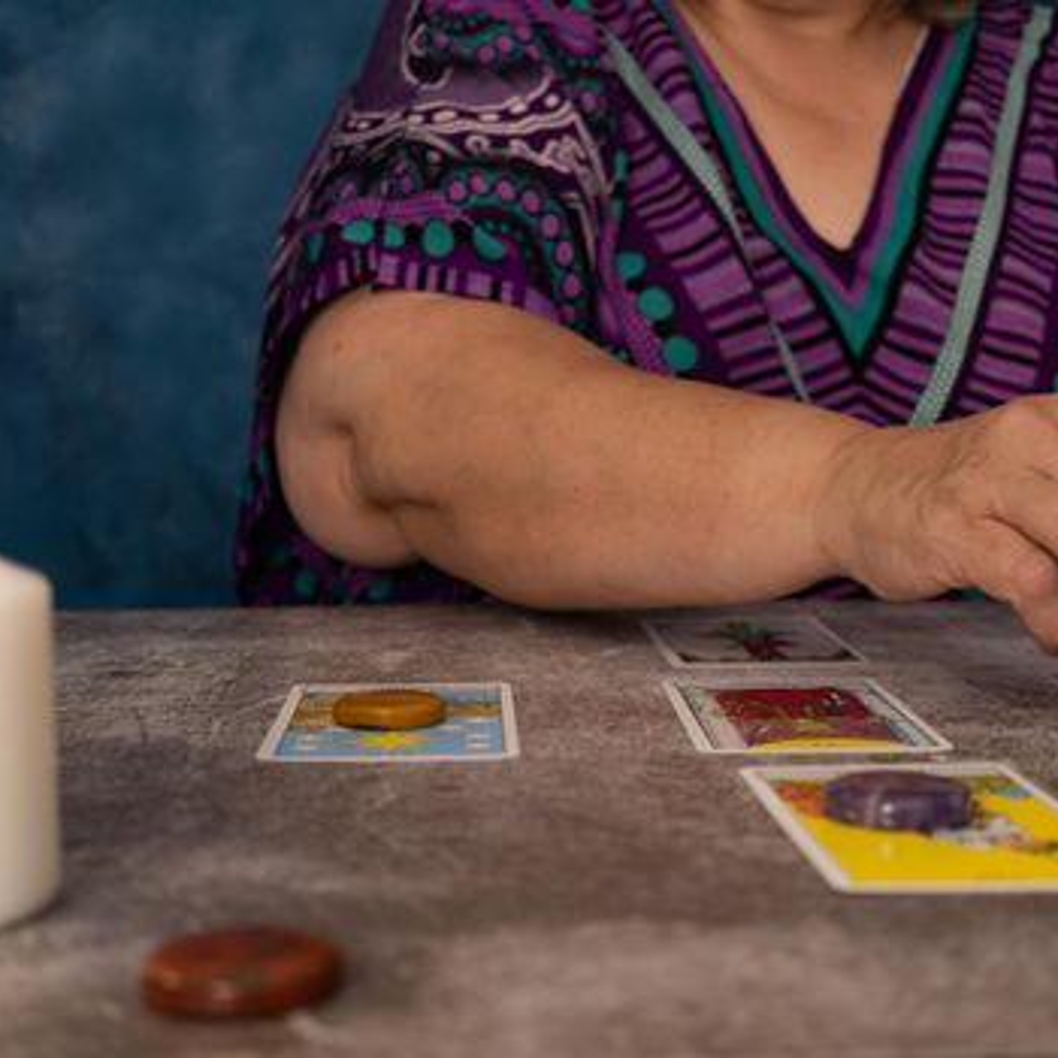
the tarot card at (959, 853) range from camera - 79.6 centimeters.
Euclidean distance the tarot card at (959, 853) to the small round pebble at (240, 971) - 21.4 centimeters.
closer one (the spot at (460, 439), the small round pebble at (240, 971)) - The small round pebble at (240, 971).
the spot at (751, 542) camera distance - 107.1 centimeters.
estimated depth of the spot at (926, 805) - 81.6 centimeters.
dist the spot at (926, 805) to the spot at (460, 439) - 38.2 centimeters.
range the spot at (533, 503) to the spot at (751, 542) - 10.4 centimeters.
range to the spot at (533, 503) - 113.5 centimeters.
